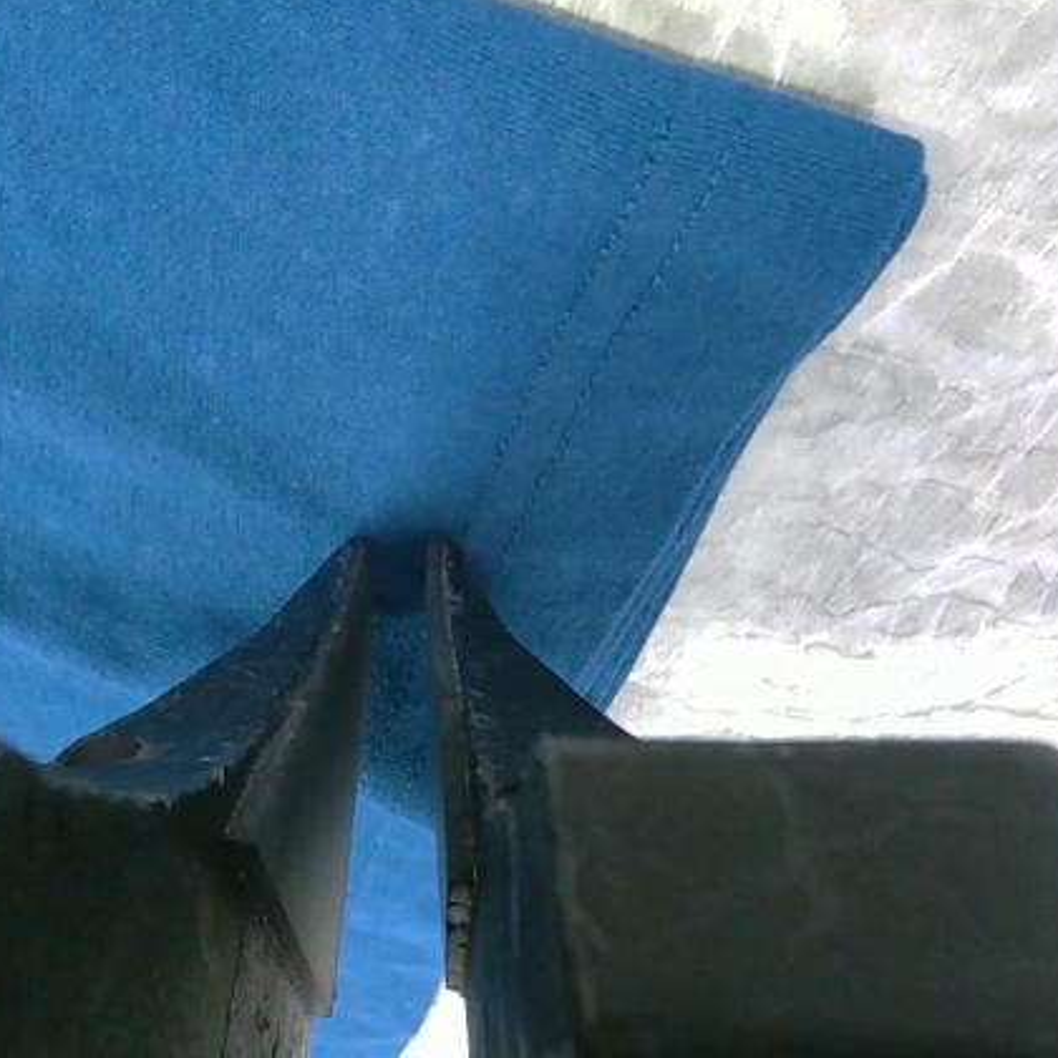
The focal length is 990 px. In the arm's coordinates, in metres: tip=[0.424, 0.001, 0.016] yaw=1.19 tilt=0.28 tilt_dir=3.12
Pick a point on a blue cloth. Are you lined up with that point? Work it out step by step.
Blue cloth: pixel (99, 245)
Where the gripper would land: (395, 570)
Offset right in the picture ≈ -0.036 m
Offset up in the picture ≈ 0.051 m
Picture right, in the arm's axes = (cos(yaw), sin(yaw)) = (cos(1.19), sin(1.19)) = (0.372, 0.928)
Picture up, in the arm's axes = (-sin(yaw), cos(yaw)) = (-0.928, 0.372)
Move = offset right × picture right + offset up × picture up = -0.036 × (0.372, 0.928) + 0.051 × (-0.928, 0.372) = (-0.061, -0.014) m
Goal = tip + move = (0.424, 0.001) + (-0.061, -0.014) = (0.363, -0.013) m
Length of the move = √((-0.061)² + (-0.014)²) = 0.063 m
Lined up (within 0.02 m)? 0.063 ≥ 0.02, so no
